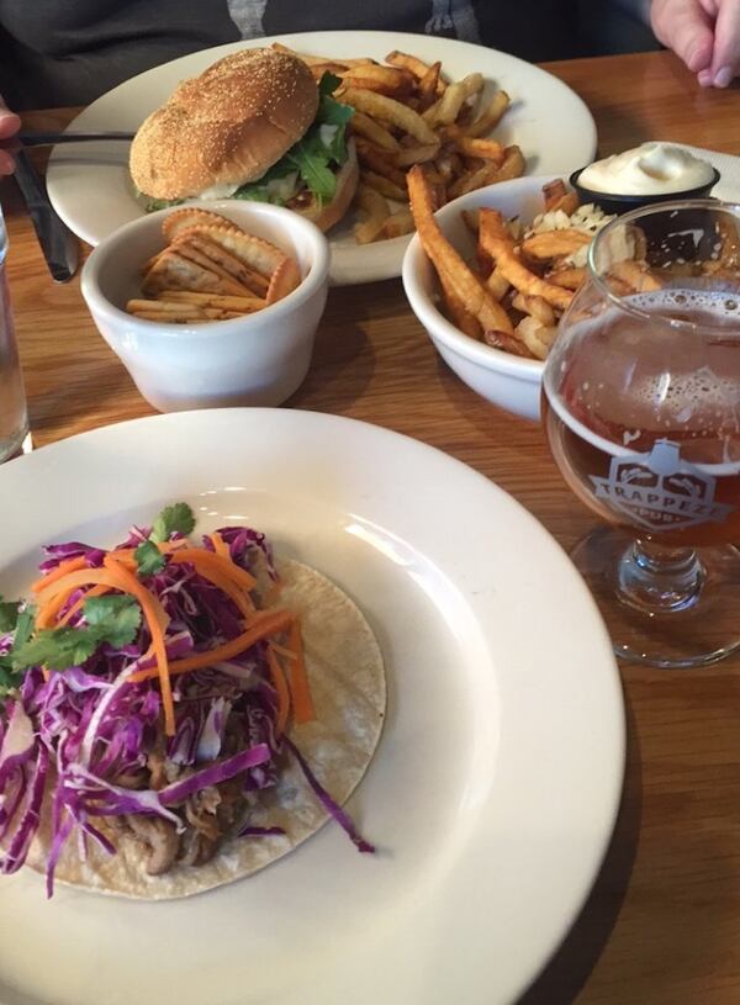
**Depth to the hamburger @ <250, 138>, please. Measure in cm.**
74.1

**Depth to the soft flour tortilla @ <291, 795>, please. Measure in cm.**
53.3

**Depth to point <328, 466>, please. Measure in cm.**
61.7

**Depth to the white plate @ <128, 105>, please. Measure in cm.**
86.4

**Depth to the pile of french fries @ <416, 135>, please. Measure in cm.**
79.2

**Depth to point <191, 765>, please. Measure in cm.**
53.4

